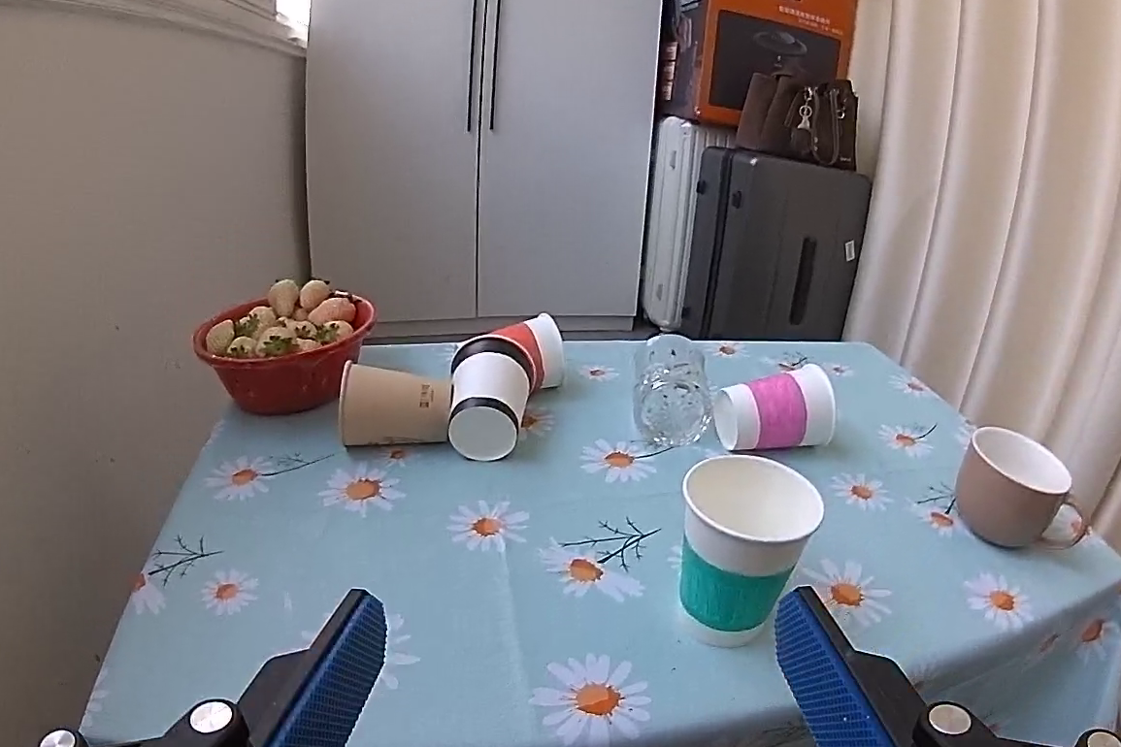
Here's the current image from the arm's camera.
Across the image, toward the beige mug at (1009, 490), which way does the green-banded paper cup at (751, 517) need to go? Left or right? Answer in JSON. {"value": "right"}
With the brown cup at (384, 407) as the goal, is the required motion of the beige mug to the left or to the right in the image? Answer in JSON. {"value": "left"}
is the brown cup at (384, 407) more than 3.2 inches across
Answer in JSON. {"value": false}
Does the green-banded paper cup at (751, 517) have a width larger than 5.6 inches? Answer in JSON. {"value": false}
